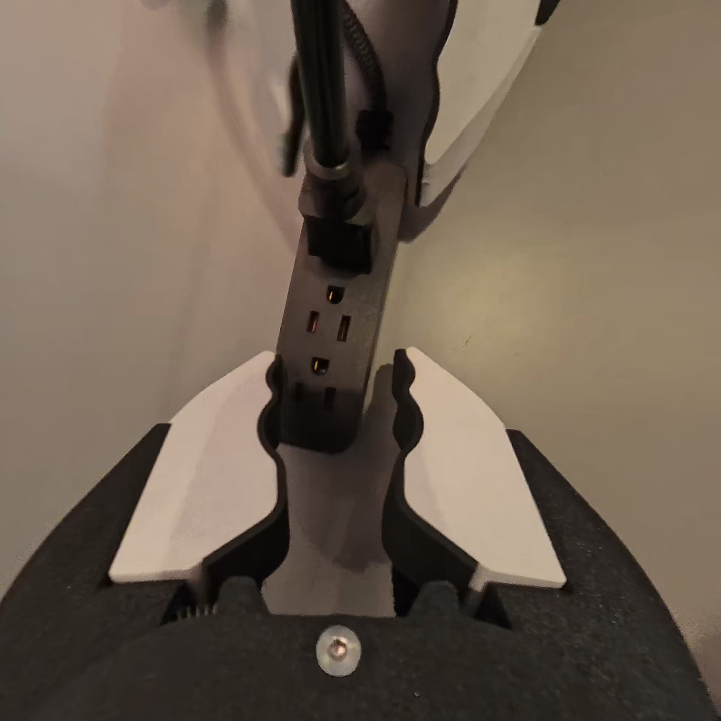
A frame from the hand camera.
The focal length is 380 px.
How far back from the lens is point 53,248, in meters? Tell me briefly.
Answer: The camera sees point 53,248 at a depth of 0.19 meters.
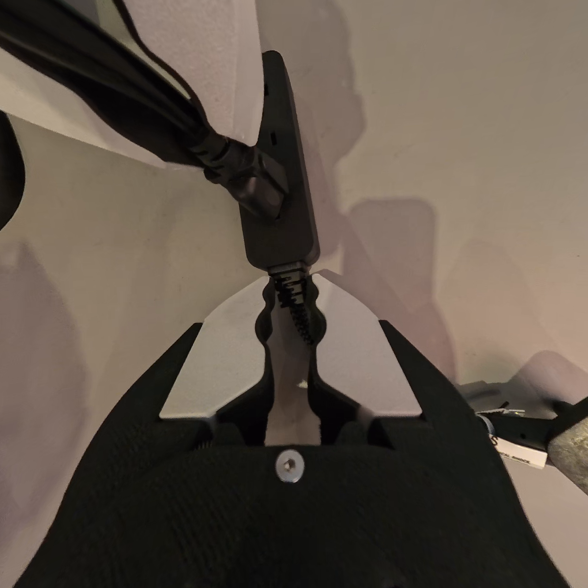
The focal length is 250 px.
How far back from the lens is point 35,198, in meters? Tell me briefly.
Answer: The camera sees point 35,198 at a depth of 0.21 meters.
